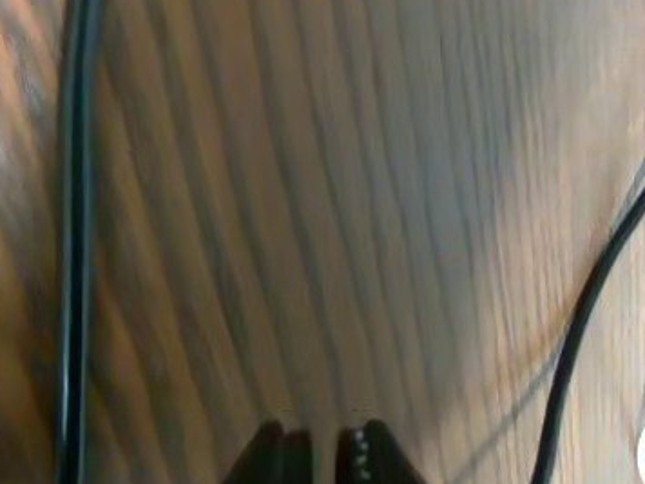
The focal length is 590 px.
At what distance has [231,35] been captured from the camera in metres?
0.10

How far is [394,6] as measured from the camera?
0.12 metres

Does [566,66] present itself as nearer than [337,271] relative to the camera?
No

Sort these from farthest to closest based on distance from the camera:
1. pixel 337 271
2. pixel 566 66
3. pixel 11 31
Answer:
pixel 566 66
pixel 337 271
pixel 11 31

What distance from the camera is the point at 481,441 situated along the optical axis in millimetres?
169

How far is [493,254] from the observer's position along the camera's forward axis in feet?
0.51

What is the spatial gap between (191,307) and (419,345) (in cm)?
6.3

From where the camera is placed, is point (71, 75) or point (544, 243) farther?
point (544, 243)

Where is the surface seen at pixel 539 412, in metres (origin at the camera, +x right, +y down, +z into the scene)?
(0.068, 0.054, 0.185)

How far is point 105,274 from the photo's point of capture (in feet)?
0.31

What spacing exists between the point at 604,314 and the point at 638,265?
23 mm

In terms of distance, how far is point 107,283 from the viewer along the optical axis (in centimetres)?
9.5

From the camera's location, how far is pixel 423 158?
0.434ft

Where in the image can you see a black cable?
[80,191]

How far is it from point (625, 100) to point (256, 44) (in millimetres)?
129

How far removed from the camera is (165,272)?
0.10 metres

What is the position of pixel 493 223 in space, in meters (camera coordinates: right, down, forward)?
(0.044, -0.005, 0.152)
